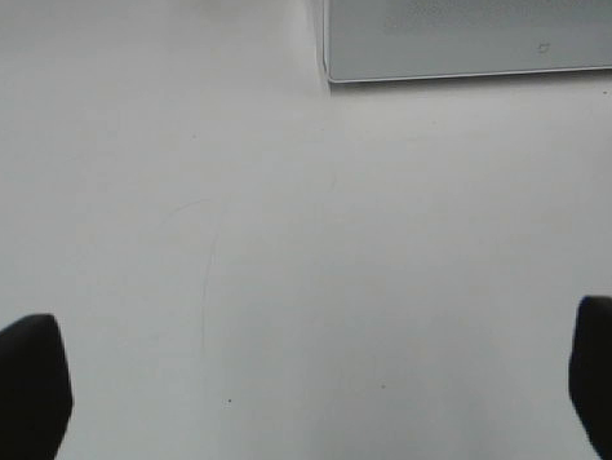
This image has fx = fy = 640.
I want the one farther from the camera, pixel [404, 381] or pixel [229, 111]. Format: JSON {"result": "pixel [229, 111]"}
Okay, how far behind pixel [319, 197] does pixel [75, 60] sit, in mm? No need to be exact. Format: JSON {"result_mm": 104}
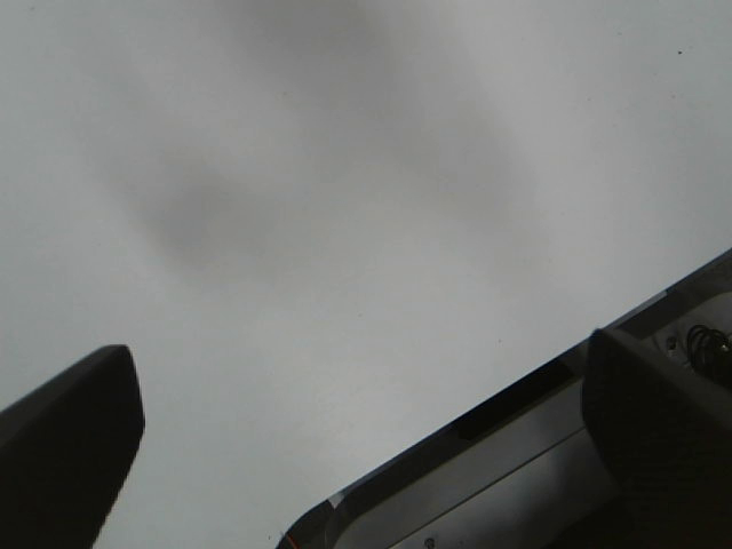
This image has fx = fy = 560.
I want the one farther from the camera, pixel [116, 31] or pixel [183, 439]. Format: JSON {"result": "pixel [183, 439]"}
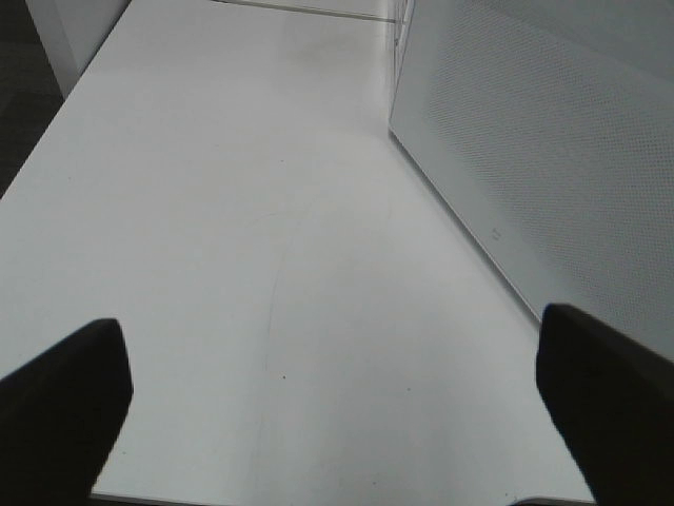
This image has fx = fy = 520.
I want the one farther from the camera, pixel [279, 127] or pixel [628, 293]. Format: JSON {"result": "pixel [279, 127]"}
